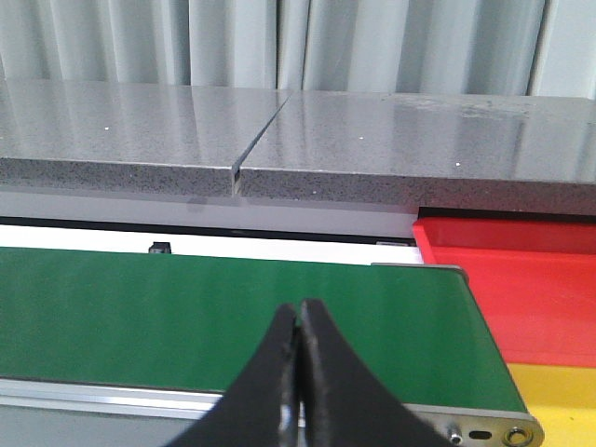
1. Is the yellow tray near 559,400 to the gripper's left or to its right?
Right
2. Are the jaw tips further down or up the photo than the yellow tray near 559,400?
Up
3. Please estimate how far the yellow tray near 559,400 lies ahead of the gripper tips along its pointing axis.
170 millimetres
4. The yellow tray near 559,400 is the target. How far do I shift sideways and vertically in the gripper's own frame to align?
Right by 188 millimetres and down by 175 millimetres
